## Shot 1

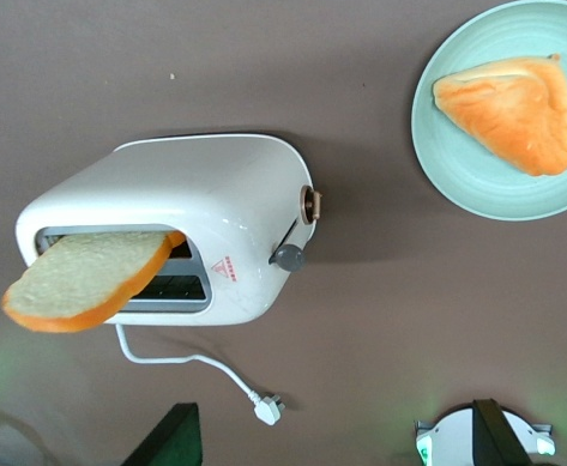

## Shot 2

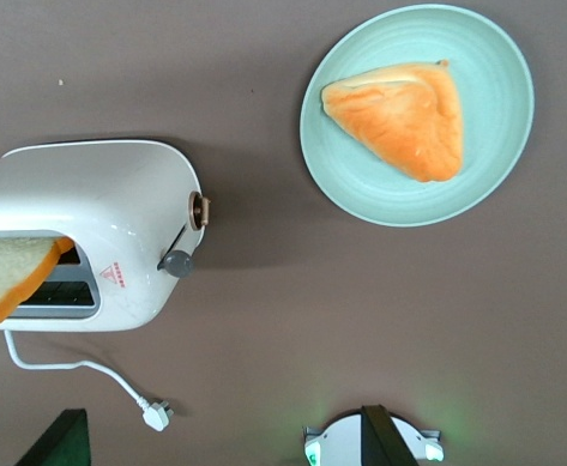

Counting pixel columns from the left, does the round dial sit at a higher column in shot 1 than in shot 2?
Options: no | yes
yes
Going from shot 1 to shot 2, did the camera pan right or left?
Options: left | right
right
